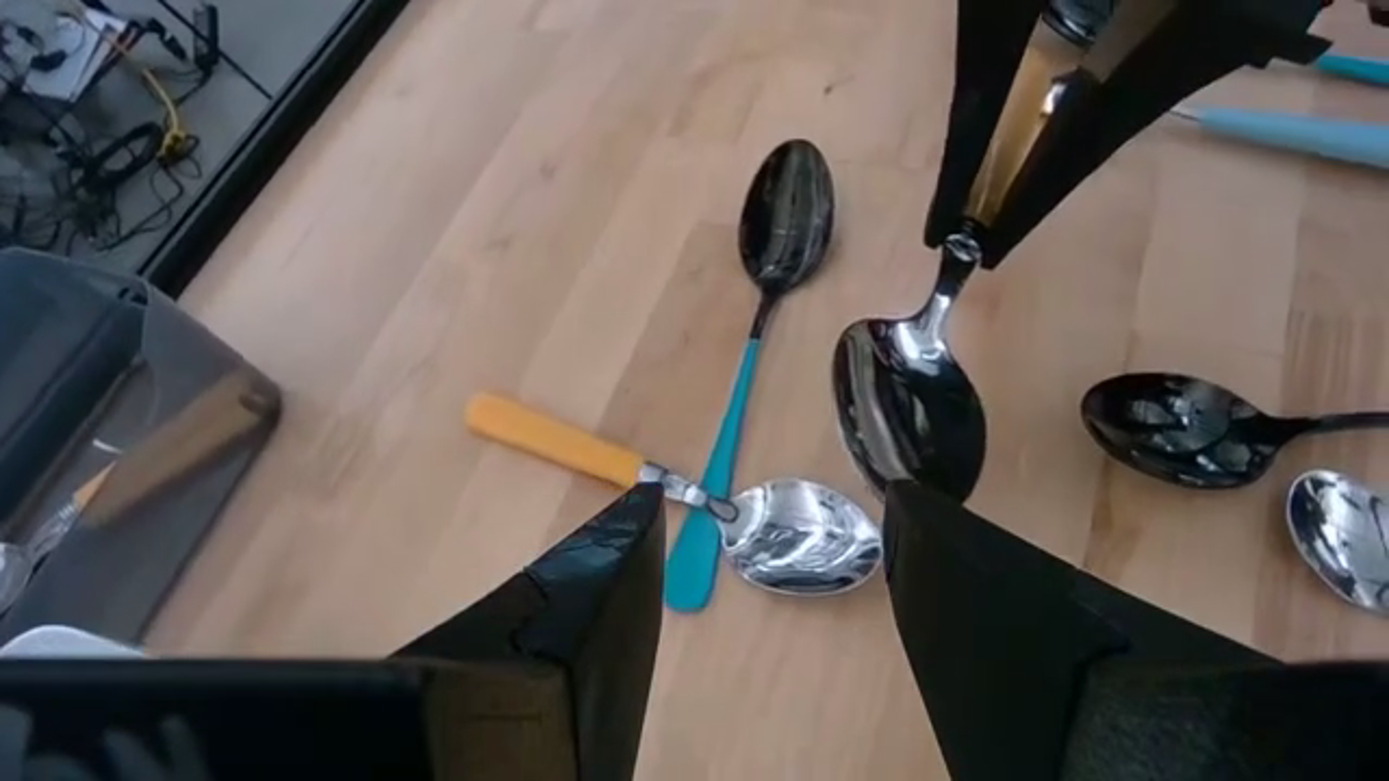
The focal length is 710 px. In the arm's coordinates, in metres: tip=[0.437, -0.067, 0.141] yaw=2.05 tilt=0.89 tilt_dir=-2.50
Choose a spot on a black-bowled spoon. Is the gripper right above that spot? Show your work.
Black-bowled spoon: at (1183, 424)
Spot straight below the gripper: (821, 670)
Gap right in the picture ≈ 0.121 m
Gap up in the picture ≈ 0.064 m
Picture right, in the arm's axes = (cos(yaw), sin(yaw)) = (cos(2.05), sin(2.05)) = (-0.461, 0.887)
Picture up, in the arm's axes = (-sin(yaw), cos(yaw)) = (-0.887, -0.461)
Move = gap right · picture right + gap up · picture up = 0.121 · (-0.461, 0.887) + 0.064 · (-0.887, -0.461) = (-0.113, 0.078) m
Goal = tip + move = (0.437, -0.067) + (-0.113, 0.078) = (0.324, 0.011) m
Distance to move = √((-0.113)² + 0.078²) = 0.137 m
Lined up (within 0.02 m)? 0.137 ≥ 0.02, so no
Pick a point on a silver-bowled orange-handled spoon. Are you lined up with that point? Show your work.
Silver-bowled orange-handled spoon: at (793, 539)
Spot straight below the gripper: (821, 670)
Gap right in the picture ≈ -0.005 m
Gap up in the picture ≈ 0.039 m
Picture right, in the arm's axes = (cos(yaw), sin(yaw)) = (cos(2.05), sin(2.05)) = (-0.461, 0.887)
Picture up, in the arm's axes = (-sin(yaw), cos(yaw)) = (-0.887, -0.461)
Move = gap right · picture right + gap up · picture up = -0.005 · (-0.461, 0.887) + 0.039 · (-0.887, -0.461) = (-0.032, -0.022) m
Goal = tip + move = (0.437, -0.067) + (-0.032, -0.022) = (0.405, -0.089) m
Distance to move = √((-0.032)² + (-0.022)²) = 0.039 m
Lined up (within 0.02 m)? 0.039 ≥ 0.02, so no
